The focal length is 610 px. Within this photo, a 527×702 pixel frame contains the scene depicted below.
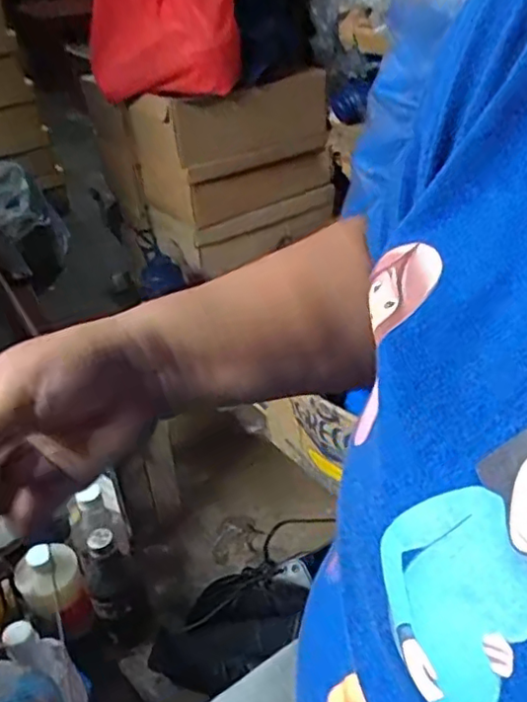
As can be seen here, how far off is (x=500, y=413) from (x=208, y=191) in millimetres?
949

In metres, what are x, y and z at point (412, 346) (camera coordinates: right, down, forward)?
(0.046, -0.001, 0.190)

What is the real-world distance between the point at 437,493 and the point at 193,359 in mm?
195

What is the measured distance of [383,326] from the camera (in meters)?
0.199

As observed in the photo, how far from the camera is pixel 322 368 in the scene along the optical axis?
0.365 m

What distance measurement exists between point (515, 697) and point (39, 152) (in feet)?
6.436

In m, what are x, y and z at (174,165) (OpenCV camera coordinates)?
(-0.158, -0.329, 1.138)

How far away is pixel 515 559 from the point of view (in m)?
0.148

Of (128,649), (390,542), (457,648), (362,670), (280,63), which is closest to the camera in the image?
(457,648)

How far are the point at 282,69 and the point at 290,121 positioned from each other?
8.6cm

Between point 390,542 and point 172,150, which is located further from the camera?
point 172,150

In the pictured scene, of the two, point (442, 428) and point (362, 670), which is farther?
point (362, 670)

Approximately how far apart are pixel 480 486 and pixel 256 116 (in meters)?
1.023

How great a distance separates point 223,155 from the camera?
1057 millimetres

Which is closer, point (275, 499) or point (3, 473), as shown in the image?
point (3, 473)

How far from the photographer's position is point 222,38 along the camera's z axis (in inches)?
39.56

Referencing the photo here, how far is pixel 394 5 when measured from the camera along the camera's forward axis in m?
0.765

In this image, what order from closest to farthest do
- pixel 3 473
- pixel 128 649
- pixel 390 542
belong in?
pixel 390 542 → pixel 3 473 → pixel 128 649

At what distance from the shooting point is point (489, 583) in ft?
0.491

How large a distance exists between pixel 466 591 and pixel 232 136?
3.274 feet

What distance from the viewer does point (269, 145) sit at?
112.0 centimetres

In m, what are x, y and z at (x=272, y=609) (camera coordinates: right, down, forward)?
(0.012, 0.335, 0.773)

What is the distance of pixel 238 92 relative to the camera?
40.90 inches
